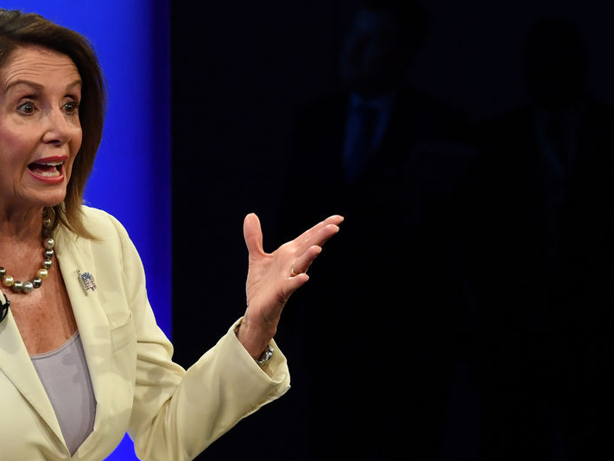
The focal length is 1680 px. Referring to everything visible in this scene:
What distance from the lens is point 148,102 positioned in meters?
5.98

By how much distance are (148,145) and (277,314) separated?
8.89 feet

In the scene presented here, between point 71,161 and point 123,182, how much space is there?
2342 mm

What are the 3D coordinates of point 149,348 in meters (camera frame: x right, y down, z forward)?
(-0.35, 0.26, 3.76)

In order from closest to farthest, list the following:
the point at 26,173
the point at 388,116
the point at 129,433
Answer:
1. the point at 26,173
2. the point at 129,433
3. the point at 388,116

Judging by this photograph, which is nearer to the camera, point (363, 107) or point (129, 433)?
point (129, 433)

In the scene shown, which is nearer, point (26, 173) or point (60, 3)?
point (26, 173)

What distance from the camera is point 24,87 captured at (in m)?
3.26

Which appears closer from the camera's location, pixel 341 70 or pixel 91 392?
pixel 91 392

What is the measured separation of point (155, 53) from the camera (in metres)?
5.94

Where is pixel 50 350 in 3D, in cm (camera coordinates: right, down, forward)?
(-52, 24, 339)

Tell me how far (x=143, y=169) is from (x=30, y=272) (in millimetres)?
2506

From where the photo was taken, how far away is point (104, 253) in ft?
12.2

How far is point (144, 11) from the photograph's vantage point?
19.2 feet

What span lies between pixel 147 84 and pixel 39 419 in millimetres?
2917

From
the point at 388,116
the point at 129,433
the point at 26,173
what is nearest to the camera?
the point at 26,173

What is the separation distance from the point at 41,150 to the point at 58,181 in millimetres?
81

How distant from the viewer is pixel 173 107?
5.80 m

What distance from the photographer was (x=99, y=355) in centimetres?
345

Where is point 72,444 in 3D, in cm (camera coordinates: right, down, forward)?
(-46, 42, 333)

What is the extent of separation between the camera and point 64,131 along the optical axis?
3355mm

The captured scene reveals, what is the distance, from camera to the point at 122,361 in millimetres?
3558

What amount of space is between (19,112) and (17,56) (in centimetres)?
11
